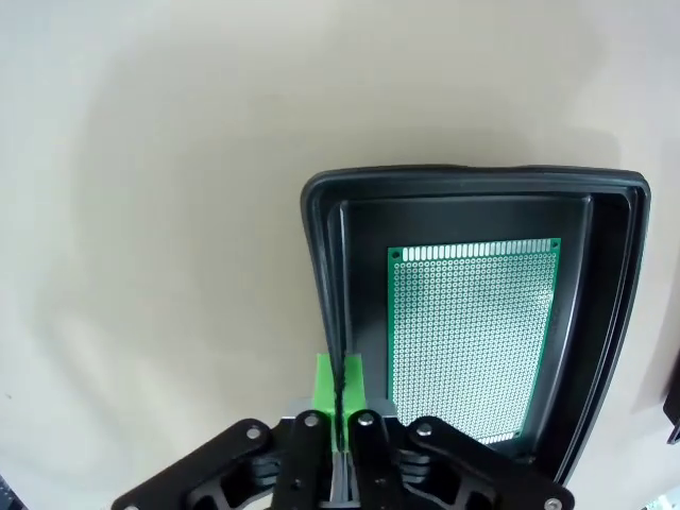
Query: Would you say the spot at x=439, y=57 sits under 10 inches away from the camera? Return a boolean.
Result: True
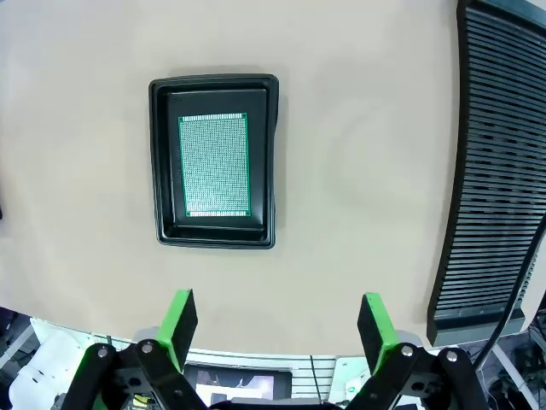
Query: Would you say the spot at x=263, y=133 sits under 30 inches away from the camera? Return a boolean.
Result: True
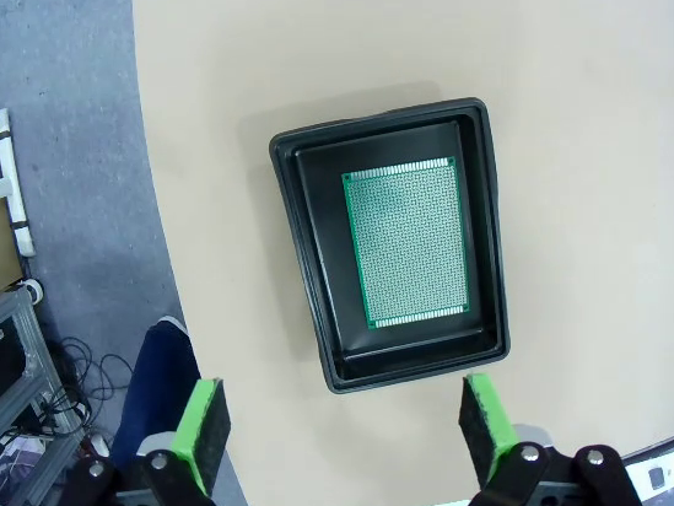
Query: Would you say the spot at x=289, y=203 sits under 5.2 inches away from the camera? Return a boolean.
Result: False
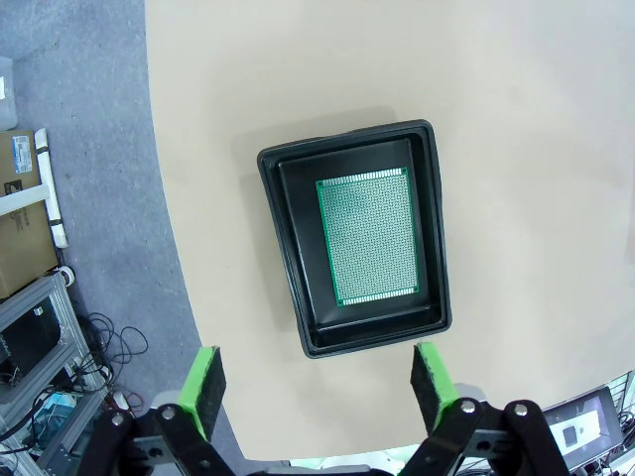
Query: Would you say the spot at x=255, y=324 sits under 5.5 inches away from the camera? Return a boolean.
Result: False
